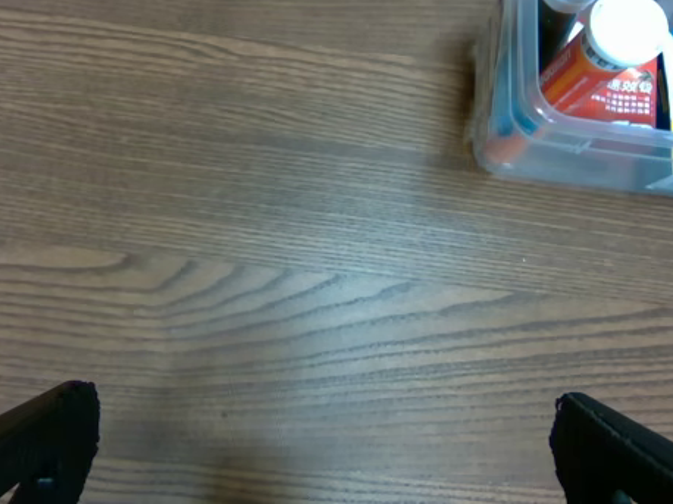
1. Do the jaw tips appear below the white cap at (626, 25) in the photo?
yes
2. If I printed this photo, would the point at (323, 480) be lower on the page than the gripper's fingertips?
yes
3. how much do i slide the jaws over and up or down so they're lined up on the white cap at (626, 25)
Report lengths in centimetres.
right by 13.0, then up by 6.6
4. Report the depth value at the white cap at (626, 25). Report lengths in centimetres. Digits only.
20.2
